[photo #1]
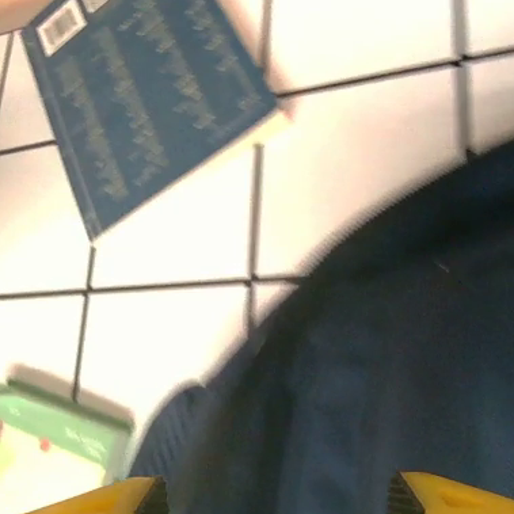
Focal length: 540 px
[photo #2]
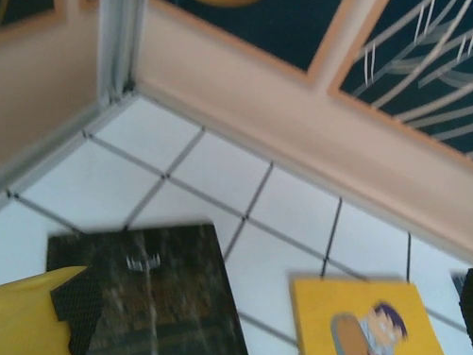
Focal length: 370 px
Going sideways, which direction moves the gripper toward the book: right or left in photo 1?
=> left
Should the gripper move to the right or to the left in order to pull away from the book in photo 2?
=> left
